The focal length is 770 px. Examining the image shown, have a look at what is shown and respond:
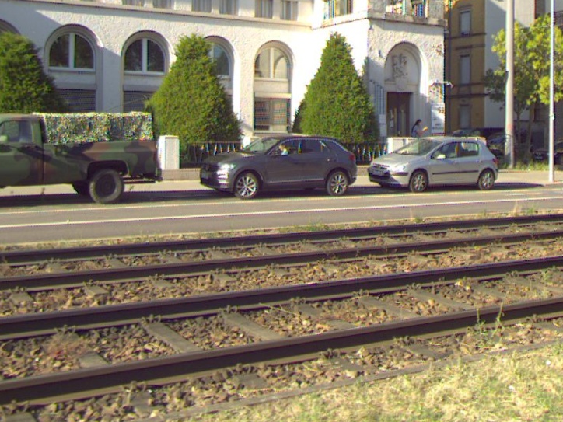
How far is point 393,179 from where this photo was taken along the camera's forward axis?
21801mm

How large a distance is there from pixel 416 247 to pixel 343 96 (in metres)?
17.4

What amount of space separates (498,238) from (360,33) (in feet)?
64.6

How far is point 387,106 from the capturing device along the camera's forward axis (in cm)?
3042

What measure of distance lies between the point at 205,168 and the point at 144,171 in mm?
1557

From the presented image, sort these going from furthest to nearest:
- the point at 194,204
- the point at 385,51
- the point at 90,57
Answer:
1. the point at 385,51
2. the point at 90,57
3. the point at 194,204

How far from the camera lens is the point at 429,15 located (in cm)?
2998

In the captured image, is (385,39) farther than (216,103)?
Yes

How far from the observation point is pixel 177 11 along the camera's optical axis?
28.9 meters

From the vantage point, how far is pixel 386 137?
2710 cm

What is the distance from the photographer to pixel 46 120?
1680 centimetres

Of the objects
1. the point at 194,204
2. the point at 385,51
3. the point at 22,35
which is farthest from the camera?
the point at 385,51

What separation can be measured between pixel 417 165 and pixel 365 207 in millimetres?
7035

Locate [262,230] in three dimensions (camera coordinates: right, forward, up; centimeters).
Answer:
(-26, 1031, -24)

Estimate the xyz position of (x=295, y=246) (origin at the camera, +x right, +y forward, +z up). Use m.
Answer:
(0.16, 8.72, -0.38)

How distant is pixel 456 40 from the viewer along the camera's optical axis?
58171 mm

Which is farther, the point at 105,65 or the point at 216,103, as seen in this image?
the point at 105,65

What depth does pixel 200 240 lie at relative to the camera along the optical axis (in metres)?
9.81

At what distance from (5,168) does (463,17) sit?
157 feet

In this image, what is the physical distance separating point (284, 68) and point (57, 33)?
971cm

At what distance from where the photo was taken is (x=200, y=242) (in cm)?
980

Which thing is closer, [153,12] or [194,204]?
[194,204]

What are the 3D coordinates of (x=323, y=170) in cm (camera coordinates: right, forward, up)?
(109, 2022, 104)
